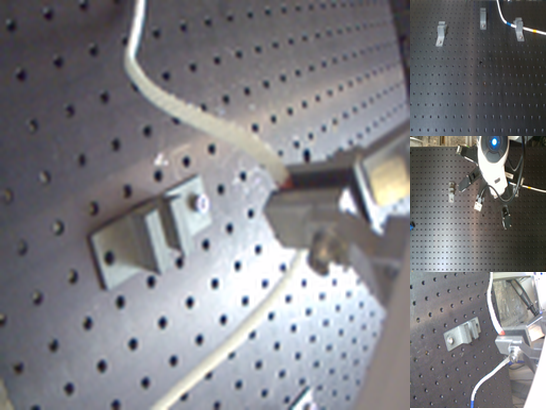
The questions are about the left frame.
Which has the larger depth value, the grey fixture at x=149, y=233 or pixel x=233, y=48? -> My answer is pixel x=233, y=48.
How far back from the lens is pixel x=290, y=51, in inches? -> Depth: 13.1 inches.
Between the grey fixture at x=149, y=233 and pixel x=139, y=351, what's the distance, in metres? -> Looks like 0.070 metres.
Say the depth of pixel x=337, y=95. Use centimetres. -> Pixel x=337, y=95 sits about 38.3 centimetres away.
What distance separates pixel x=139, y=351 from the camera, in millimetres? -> Pixel x=139, y=351 sits about 237 millimetres away.
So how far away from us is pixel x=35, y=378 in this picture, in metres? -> I'd say 0.194 metres.
